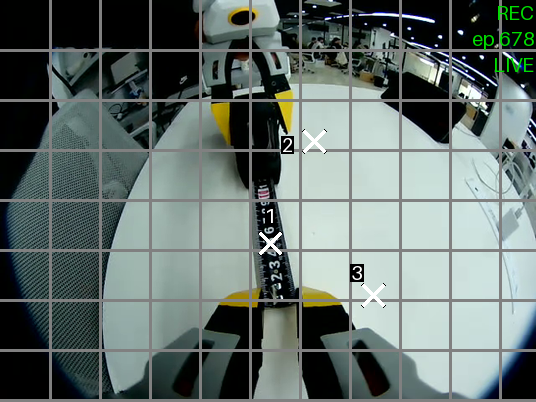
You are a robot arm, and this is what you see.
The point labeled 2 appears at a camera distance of 9.3 inches.
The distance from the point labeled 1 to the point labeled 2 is 6.6 inches.
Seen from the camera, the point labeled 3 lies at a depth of 4.4 inches.
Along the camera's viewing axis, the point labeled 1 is 5.5 inches out.
